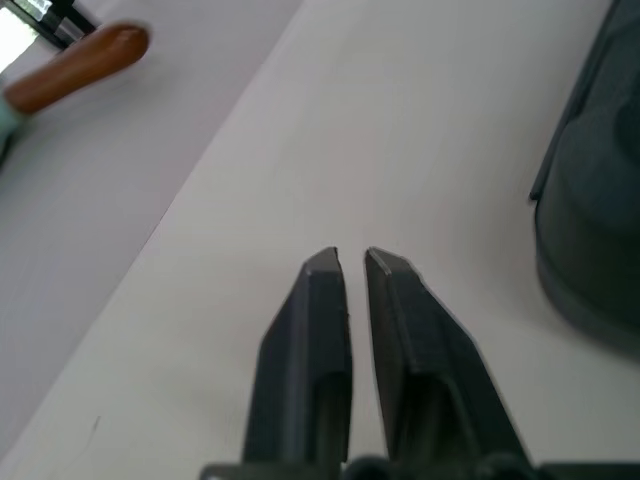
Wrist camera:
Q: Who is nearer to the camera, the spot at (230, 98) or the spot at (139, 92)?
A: The spot at (230, 98)
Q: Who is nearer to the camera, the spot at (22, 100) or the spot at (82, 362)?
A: The spot at (82, 362)
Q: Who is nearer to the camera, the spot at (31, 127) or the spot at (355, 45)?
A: The spot at (355, 45)
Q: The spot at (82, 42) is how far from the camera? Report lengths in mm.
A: 287 millimeters
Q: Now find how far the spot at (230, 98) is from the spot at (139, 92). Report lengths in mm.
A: 100 millimeters
